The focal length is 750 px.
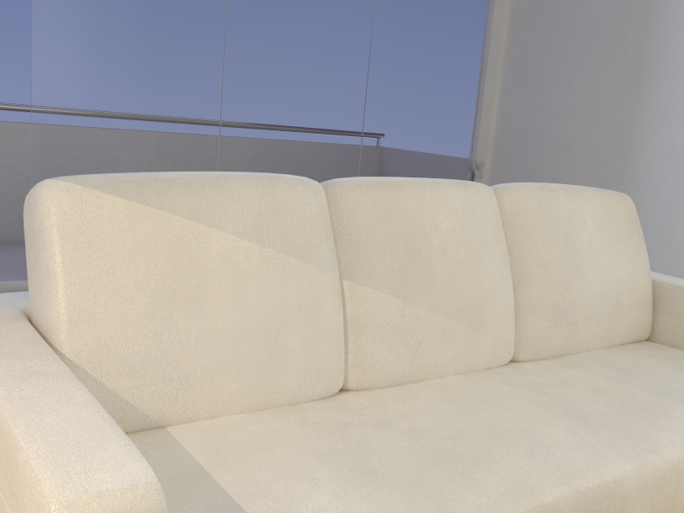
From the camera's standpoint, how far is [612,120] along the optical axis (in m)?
4.59

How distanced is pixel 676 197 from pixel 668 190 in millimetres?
66

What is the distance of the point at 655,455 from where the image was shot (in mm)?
1526

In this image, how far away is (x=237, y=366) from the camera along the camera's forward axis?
4.98ft

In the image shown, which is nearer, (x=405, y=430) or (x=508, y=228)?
(x=405, y=430)

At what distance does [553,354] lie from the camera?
2109 mm

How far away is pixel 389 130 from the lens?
492 centimetres

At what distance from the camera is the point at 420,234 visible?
1.84 meters

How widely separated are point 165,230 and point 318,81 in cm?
323

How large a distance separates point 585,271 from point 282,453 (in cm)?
121

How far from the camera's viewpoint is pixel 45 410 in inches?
40.1

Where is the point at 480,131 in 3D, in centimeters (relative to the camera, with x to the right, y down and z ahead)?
(100, -90, 535)

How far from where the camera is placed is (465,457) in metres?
1.42

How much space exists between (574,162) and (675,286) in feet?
8.56

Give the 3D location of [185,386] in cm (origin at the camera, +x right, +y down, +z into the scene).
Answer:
(-30, 25, 146)

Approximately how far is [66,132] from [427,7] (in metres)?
2.45

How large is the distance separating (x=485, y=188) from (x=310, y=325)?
0.71m

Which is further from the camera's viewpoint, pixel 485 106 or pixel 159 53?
pixel 485 106

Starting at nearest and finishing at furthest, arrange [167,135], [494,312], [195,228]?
[195,228] → [494,312] → [167,135]

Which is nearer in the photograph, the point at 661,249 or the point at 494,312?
the point at 494,312

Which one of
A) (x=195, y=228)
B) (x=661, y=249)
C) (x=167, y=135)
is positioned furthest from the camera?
(x=661, y=249)

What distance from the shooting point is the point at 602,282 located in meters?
2.22

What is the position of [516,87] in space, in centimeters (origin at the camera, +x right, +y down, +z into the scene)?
(123, -119, 521)
